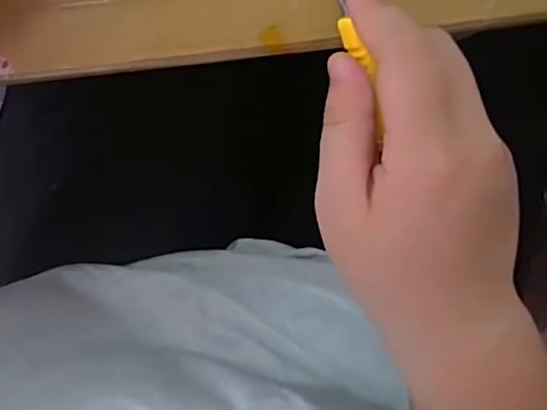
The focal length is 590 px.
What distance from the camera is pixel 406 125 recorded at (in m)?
0.209

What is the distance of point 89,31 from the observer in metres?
0.239

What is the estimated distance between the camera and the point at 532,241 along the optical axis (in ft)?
1.925

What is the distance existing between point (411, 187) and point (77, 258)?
0.865 feet

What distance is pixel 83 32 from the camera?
0.239 metres

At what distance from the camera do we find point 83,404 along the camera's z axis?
260mm

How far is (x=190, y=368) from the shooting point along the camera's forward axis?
1.012 feet

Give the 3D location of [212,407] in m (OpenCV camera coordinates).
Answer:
(-0.031, 0.094, 0.289)

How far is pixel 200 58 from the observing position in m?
0.253

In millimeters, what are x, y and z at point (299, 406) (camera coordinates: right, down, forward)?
(10, 95, 297)

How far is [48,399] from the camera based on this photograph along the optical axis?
0.840ft

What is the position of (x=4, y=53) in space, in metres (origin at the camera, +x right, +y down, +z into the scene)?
(-0.113, -0.064, 0.235)

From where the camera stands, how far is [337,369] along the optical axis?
1.191 ft
